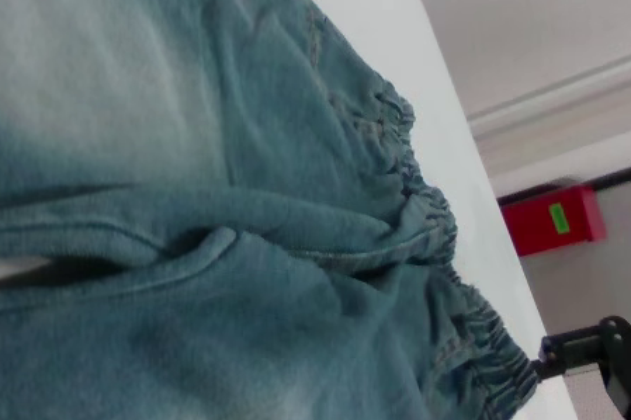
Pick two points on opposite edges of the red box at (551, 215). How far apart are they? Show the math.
Physical size ~ 15.4 cm
Edges: (547, 194), (559, 246)
Size in pixels = sqrt((559 - 547)**2 + (246 - 194)**2) = 53 px
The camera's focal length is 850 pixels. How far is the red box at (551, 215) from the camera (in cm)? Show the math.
Depth = focal length * physical size / size in pixels = 850 * 15.4 / 53 = 247.0 cm
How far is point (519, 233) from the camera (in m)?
2.549
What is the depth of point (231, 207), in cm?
31.3
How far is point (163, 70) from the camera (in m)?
0.354
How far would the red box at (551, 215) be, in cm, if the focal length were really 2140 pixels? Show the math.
Depth = focal length * physical size / size in pixels = 2140 * 15.4 / 53 = 621.8 cm
